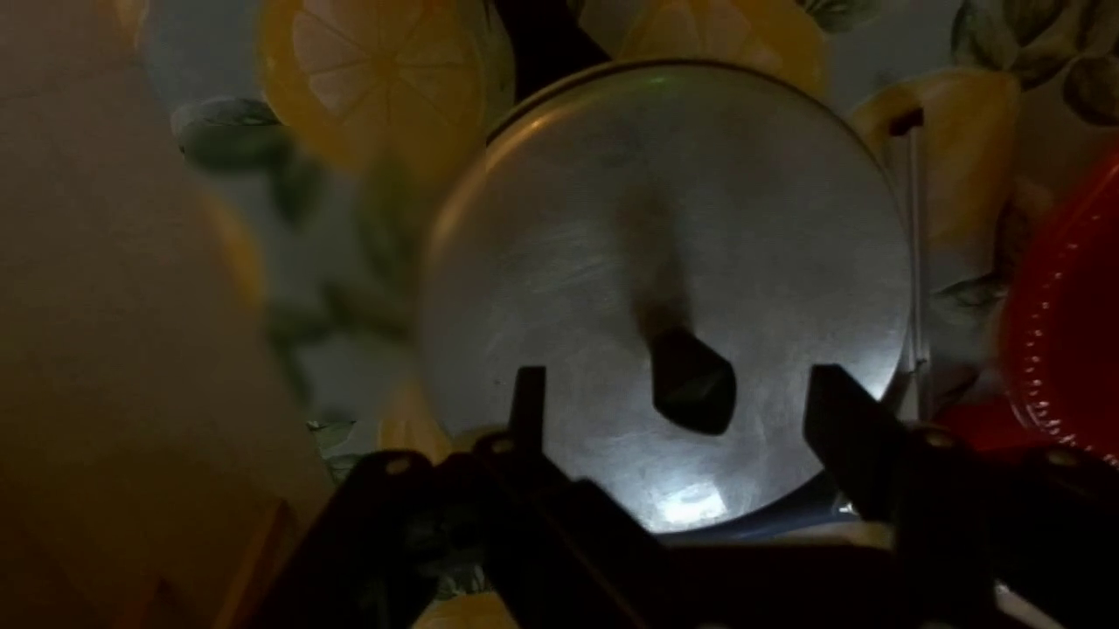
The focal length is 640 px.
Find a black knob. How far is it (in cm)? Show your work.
Location: (695, 383)
Endpoints: (652, 383), (734, 377)
Span in pixels = sqrt((734 - 652)^2 + (383 - 377)^2) = 82 px
Physical span ≈ 2.2 cm
Distance = focal length * physical span / span in pixels = 640 * 2.2 / 82 = 17.2 cm
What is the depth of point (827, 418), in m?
0.15
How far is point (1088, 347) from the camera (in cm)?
24.4
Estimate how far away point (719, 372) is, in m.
0.16
